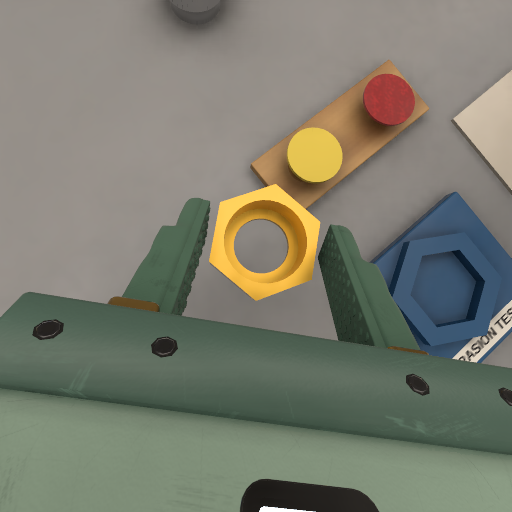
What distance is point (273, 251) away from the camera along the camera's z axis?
0.228m

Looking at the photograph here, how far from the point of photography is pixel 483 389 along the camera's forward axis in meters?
0.066

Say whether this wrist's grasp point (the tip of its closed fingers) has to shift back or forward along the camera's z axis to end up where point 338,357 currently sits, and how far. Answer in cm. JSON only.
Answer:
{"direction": "back", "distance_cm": 8.7}

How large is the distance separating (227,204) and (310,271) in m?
0.050

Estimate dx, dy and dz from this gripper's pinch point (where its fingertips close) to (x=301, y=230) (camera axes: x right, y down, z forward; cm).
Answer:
(1.7, 0.0, 0.3)

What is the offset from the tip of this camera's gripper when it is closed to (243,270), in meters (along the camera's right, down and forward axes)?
(-0.012, 0.020, 0.009)

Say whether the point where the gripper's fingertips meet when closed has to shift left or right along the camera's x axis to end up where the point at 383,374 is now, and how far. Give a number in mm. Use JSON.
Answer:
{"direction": "right", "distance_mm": 20}

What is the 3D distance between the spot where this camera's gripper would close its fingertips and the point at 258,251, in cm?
7.5

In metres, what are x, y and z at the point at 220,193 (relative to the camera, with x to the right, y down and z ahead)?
(-0.026, -0.045, 0.228)

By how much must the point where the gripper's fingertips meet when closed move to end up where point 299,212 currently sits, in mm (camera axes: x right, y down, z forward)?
(16, -8, -2)

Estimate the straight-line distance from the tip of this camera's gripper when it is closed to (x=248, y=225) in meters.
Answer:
0.077

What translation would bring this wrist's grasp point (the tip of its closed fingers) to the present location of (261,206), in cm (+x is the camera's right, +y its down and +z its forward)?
(-0.2, -1.3, 0.9)

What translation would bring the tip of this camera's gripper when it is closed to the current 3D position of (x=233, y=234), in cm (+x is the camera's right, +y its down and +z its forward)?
(-1.7, 0.1, 1.1)

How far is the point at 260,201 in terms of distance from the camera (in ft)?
0.495

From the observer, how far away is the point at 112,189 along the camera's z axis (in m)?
0.220

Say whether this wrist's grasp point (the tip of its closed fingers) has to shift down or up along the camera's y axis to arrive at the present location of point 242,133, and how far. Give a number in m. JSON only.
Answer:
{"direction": "up", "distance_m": 0.079}

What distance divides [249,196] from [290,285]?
0.046 meters

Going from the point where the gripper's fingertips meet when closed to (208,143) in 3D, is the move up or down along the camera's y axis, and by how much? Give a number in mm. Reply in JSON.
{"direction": "up", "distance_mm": 70}

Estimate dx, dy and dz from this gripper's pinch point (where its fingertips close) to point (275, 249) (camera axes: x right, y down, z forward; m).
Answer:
(0.009, 0.008, 0.076)

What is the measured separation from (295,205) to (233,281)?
0.047 m
